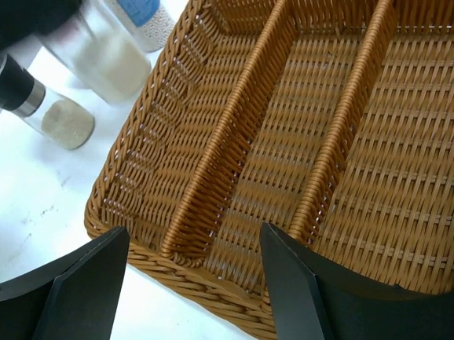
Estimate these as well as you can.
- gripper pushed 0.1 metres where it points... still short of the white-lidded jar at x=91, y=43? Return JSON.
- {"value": true}
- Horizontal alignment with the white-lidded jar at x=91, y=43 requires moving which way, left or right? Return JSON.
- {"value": "left"}
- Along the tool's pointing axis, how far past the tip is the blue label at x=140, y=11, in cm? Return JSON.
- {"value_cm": 32.5}
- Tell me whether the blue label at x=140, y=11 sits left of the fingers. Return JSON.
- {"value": true}
